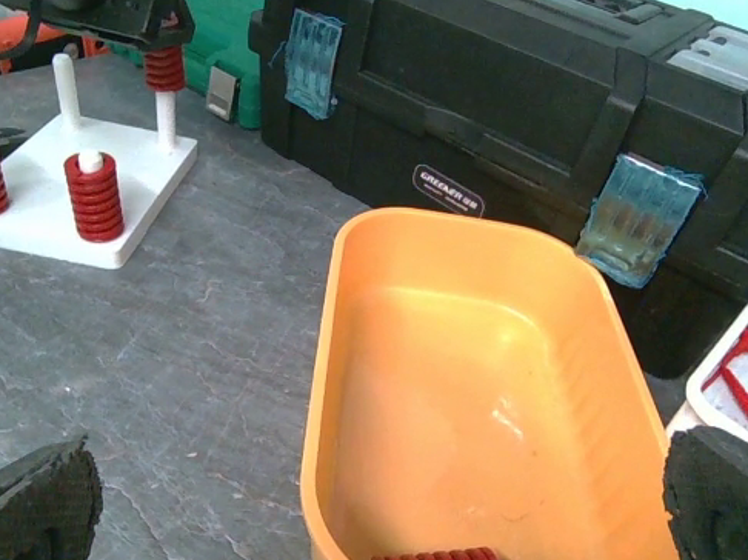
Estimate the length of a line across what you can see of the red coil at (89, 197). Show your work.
Physical size ~ 2.8 cm
Edges: (72, 200), (119, 194)
Apparent size = sqrt((119 - 72)**2 + (200 - 194)**2) = 47 px
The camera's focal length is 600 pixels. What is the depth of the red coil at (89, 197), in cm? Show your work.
Depth = focal length * physical size / apparent size = 600 * 2.8 / 47 = 35.7 cm
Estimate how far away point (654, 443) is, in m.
0.271
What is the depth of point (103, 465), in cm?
28.8
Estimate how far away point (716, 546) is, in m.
0.081
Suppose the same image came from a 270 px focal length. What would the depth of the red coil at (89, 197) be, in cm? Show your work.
Depth = focal length * physical size / apparent size = 270 * 2.8 / 47 = 16.1 cm
